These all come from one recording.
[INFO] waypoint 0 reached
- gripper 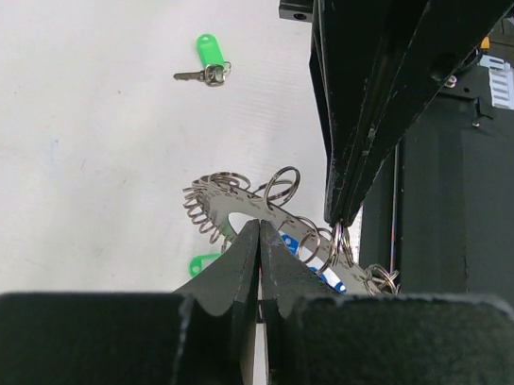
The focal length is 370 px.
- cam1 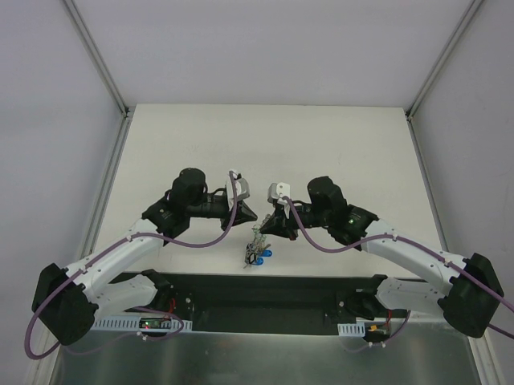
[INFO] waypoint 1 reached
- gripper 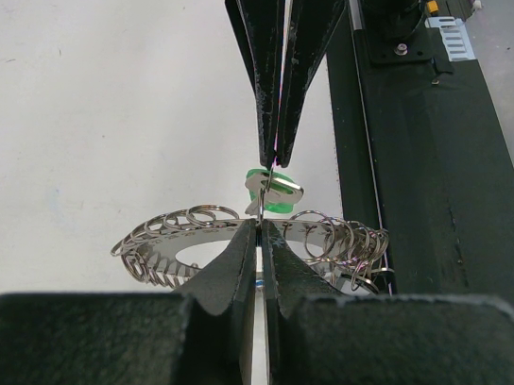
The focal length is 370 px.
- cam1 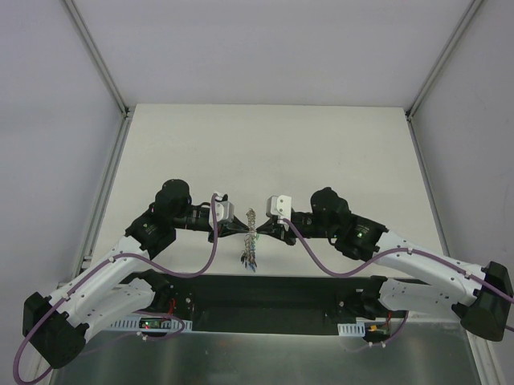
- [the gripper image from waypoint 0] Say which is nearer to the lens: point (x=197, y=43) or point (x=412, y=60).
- point (x=412, y=60)
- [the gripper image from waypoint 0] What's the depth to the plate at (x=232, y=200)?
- 199 millimetres
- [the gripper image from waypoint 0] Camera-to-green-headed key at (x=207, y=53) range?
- 391 millimetres
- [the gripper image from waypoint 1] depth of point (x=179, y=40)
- 469 millimetres
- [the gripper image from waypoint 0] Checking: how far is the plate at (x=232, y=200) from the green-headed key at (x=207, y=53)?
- 248 millimetres
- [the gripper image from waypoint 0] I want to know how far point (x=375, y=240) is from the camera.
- 346 millimetres
